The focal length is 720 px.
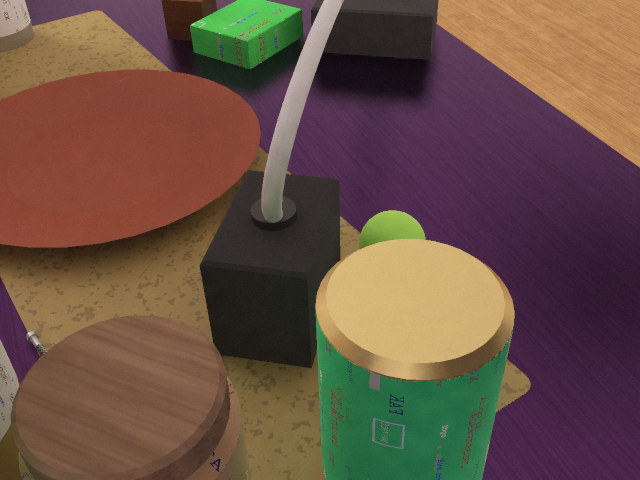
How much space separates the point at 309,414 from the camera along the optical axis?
36.2 cm

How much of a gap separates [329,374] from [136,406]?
0.08m

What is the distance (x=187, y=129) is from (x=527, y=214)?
0.27 metres

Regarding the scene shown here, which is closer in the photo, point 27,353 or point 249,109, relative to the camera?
point 27,353

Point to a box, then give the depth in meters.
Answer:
(247, 32), 0.654 meters

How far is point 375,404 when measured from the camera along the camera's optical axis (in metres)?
0.26

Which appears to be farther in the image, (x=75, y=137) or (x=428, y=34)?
(x=428, y=34)

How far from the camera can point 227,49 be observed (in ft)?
2.17

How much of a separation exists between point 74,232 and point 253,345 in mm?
157

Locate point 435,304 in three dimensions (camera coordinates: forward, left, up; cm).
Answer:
(26.5, -4.2, -2.4)

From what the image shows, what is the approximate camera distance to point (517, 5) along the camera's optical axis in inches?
107.53

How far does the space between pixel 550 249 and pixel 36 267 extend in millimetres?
324

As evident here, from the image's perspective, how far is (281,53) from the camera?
26.91 inches

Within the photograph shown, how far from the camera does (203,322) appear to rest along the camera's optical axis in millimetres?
414

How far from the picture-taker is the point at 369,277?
277 mm

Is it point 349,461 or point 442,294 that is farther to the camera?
point 349,461

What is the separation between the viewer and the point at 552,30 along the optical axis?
2.55m

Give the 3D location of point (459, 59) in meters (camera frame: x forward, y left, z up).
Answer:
(0.664, -0.128, 0.166)
